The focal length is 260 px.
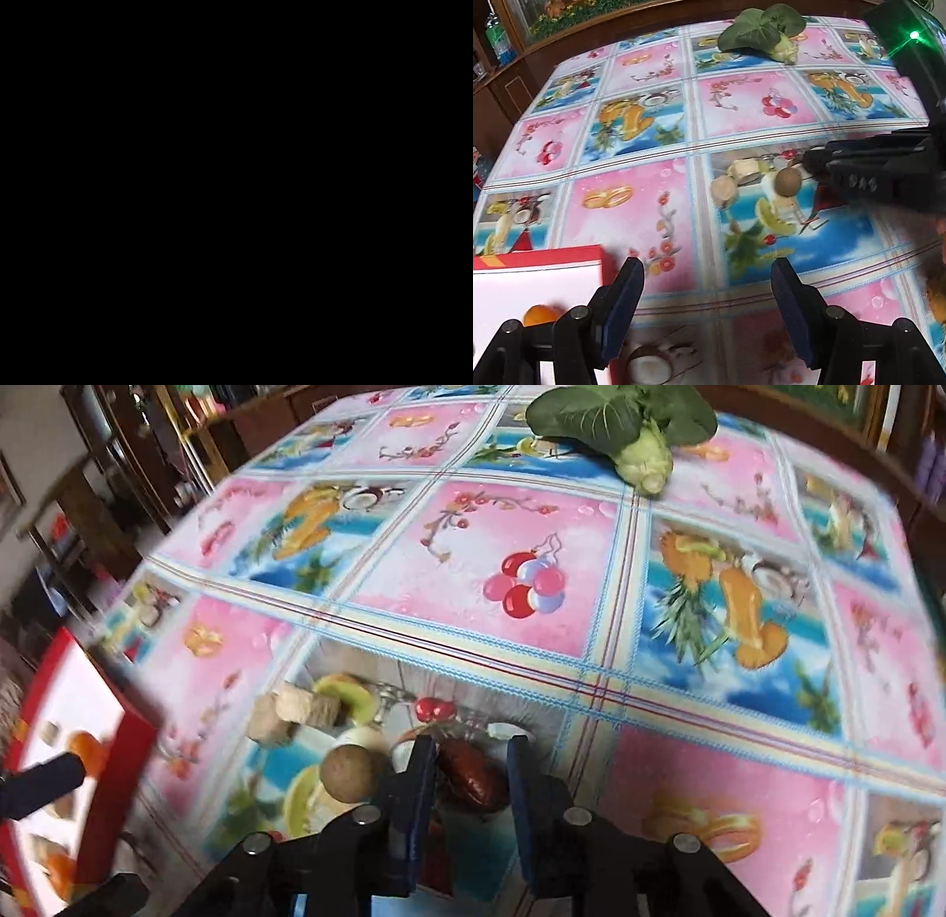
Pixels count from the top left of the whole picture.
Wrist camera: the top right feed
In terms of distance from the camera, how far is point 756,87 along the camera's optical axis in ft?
1.009

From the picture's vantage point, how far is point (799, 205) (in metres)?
0.199

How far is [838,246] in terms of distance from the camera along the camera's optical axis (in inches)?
6.84

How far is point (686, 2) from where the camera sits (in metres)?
0.911

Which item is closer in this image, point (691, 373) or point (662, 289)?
point (691, 373)

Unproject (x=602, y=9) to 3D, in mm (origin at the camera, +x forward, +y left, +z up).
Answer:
(898, 497, 857)

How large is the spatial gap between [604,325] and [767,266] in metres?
0.128

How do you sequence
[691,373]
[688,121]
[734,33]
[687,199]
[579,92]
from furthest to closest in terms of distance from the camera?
[579,92], [734,33], [688,121], [687,199], [691,373]

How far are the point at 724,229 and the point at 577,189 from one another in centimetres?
15.7

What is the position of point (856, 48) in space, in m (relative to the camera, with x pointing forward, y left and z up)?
(0.373, -0.280, 0.273)

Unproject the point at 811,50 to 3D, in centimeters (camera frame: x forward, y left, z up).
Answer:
(37.0, -17.5, 24.6)

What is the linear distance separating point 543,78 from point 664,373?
145.6cm

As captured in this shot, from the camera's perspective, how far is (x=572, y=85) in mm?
391

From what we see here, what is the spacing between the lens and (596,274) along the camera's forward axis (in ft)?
0.579

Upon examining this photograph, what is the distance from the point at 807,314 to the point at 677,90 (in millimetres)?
315

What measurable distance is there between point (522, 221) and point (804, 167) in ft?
0.960

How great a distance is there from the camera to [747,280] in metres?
0.169

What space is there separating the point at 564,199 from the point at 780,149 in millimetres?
222

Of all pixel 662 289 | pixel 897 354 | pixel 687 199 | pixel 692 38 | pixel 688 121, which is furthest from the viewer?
pixel 692 38

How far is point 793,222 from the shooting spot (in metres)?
0.191

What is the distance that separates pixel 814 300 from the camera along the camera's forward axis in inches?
3.17

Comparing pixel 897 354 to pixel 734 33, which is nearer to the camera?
pixel 897 354

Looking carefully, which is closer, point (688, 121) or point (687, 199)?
point (687, 199)
